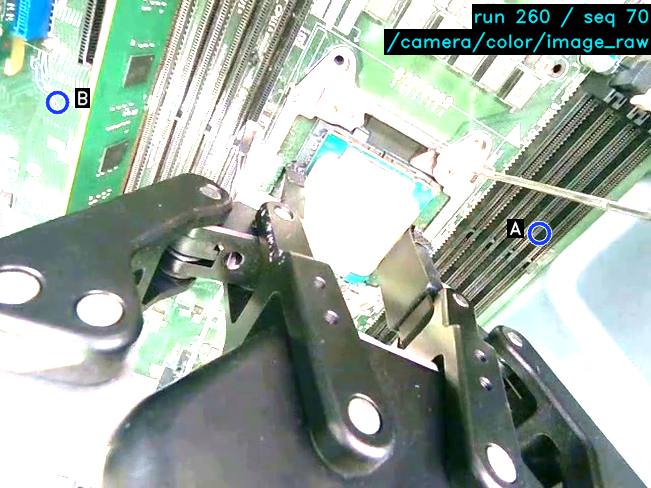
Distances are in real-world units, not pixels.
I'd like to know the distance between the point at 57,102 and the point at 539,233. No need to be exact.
Around 18cm
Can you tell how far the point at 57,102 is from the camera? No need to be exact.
Around 14cm
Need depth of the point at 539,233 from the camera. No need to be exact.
Around 16cm
